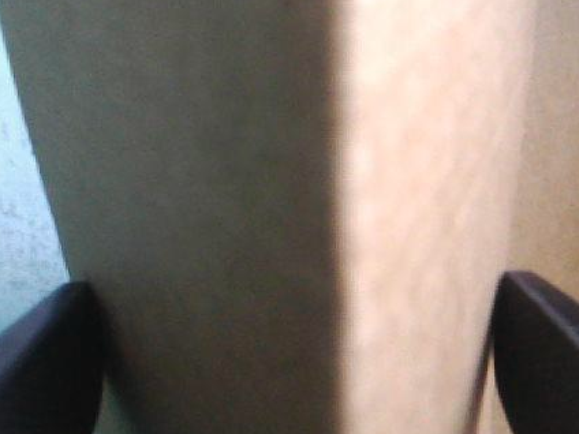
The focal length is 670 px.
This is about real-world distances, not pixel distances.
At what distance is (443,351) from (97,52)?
0.060 m

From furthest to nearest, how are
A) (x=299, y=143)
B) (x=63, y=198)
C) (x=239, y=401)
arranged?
(x=63, y=198) → (x=239, y=401) → (x=299, y=143)

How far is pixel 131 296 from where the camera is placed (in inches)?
4.09

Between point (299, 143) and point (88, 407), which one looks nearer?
point (299, 143)

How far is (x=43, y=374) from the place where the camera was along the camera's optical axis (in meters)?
0.096

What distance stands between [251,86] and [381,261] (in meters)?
0.022

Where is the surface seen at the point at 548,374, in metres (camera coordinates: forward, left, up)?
(0.101, -0.037, -0.023)

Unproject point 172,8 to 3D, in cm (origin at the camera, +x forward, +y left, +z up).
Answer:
(6.6, 1.2, 2.1)

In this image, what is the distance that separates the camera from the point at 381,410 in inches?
3.13

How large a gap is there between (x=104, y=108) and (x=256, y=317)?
0.111ft

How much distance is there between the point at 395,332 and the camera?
7.7cm

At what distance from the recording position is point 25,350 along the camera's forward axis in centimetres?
9.4

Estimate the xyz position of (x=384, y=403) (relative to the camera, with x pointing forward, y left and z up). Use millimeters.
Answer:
(79, -11, -21)

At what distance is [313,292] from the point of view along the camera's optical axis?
68 mm

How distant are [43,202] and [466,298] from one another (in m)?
0.306

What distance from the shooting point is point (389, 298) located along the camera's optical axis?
74 mm

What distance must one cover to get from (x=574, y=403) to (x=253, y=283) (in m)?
0.049

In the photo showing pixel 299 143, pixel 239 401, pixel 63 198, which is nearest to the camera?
pixel 299 143

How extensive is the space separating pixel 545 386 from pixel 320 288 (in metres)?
0.052

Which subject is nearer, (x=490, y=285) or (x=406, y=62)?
(x=406, y=62)

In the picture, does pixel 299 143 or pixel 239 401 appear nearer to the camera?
pixel 299 143

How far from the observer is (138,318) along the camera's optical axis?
10.5 centimetres

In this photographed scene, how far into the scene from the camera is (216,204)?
7.4 cm
